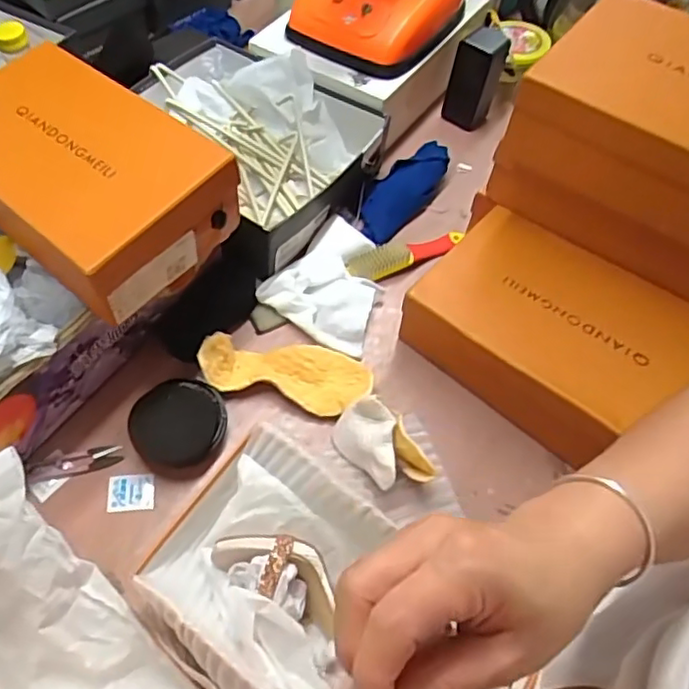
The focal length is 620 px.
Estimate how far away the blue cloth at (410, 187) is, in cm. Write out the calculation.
Edge pixels: (361, 232), (447, 148)
True size: about 15.9 cm
Size in pixels = sqrt((447 - 361)^2 + (232 - 148)^2) = 120 px
Distance = focal length * true size / size in pixels = 620 * 15.9 / 120 = 82.2 cm
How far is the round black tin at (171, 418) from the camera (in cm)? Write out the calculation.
Edge pixels: (127, 424), (227, 423)
True size: about 10.4 cm
Size in pixels = sqrt((227 - 127)^2 + (424 - 423)^2) = 100 px
Distance = focal length * true size / size in pixels = 620 * 10.4 / 100 = 64.5 cm
